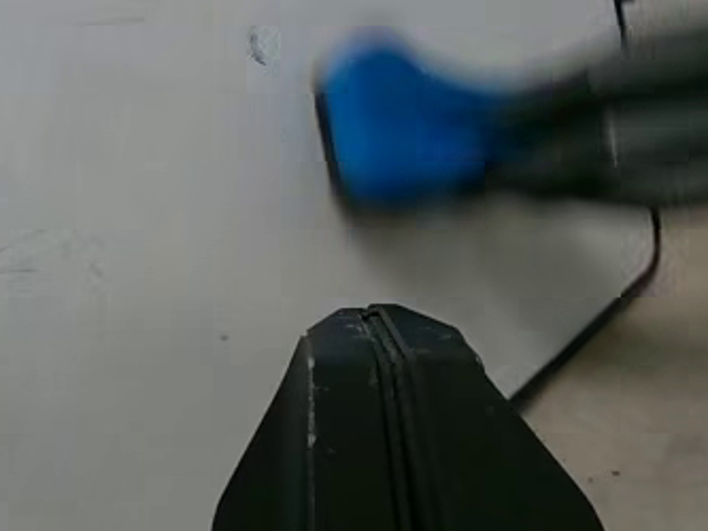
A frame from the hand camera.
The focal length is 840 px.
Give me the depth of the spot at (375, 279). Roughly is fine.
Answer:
19 cm
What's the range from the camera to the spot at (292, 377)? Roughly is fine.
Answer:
8 cm
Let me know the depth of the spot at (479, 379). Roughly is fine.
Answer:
8 cm
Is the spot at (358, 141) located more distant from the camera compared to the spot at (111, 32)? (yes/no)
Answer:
Yes
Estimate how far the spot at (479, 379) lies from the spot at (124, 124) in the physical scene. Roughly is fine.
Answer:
8 cm
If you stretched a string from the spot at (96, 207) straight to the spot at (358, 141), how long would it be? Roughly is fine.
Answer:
6 cm
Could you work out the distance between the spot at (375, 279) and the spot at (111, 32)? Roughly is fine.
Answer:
8 cm
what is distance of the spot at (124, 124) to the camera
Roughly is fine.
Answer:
14 cm
